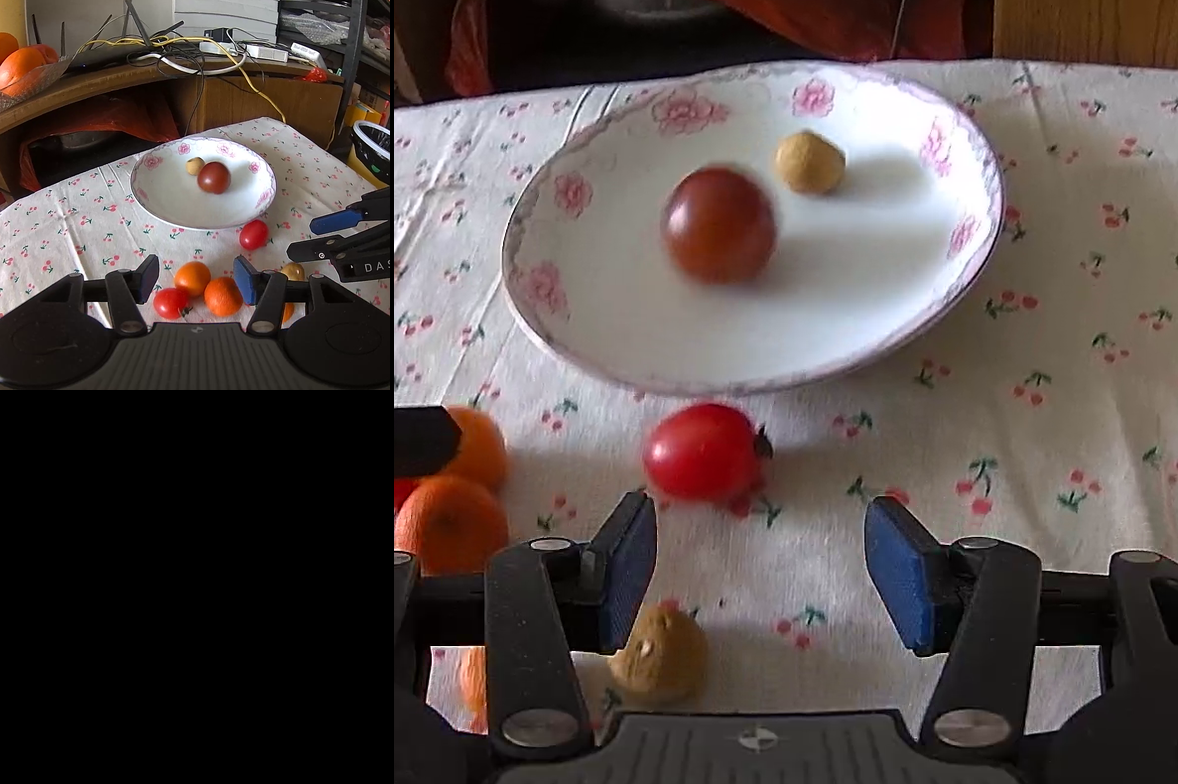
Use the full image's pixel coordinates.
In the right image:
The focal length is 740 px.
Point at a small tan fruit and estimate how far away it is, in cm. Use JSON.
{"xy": [808, 163], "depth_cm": 27.5}
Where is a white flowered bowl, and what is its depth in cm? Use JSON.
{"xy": [859, 309], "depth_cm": 23.8}
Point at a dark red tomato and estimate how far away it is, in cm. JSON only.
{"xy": [720, 226], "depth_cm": 23.5}
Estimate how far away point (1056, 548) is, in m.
0.179
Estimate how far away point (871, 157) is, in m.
0.287
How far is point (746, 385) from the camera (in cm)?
19.4
